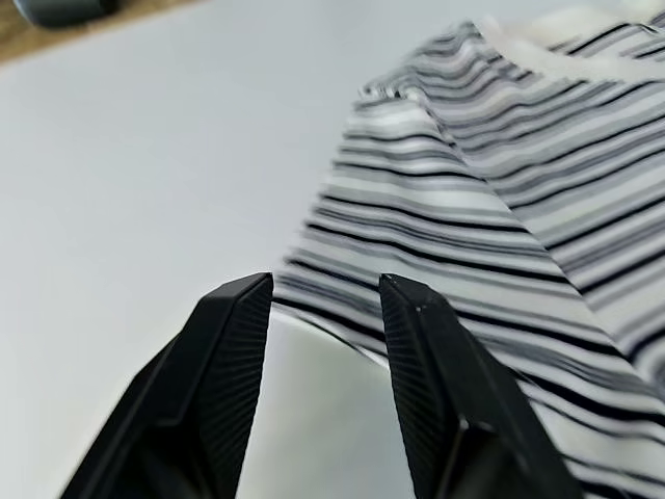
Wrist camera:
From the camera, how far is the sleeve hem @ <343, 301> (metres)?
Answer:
0.125 metres
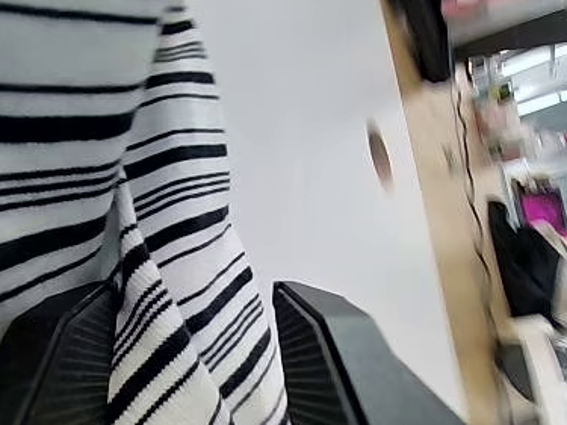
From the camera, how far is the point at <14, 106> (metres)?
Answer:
0.080 metres
